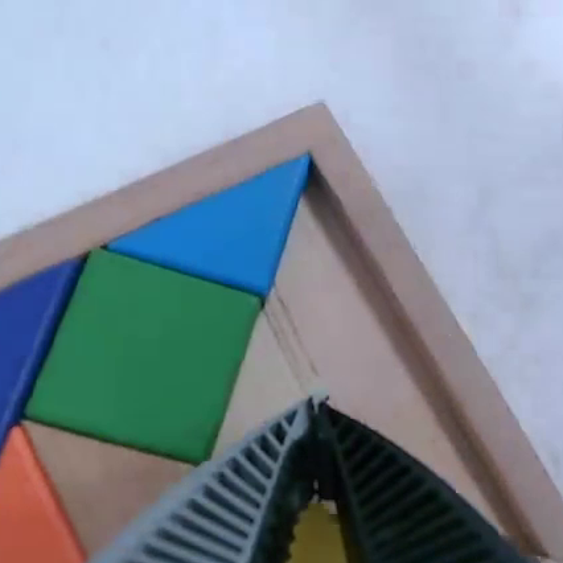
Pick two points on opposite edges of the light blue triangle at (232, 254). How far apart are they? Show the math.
Real span ≈ 2.4 cm
Endpoints: (206, 197), (248, 289)
Span in the image = sqrt((248 - 206)^2 + (289 - 197)^2) = 101 px
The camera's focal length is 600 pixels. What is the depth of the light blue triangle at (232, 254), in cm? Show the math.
Depth = focal length * real span / span in the image = 600 * 2.4 / 101 = 14.3 cm
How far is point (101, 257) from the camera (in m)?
0.131
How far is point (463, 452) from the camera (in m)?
0.134
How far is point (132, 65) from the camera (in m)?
0.146
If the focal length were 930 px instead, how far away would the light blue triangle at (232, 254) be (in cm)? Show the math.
Depth = focal length * real span / span in the image = 930 * 2.4 / 101 = 22.1 cm
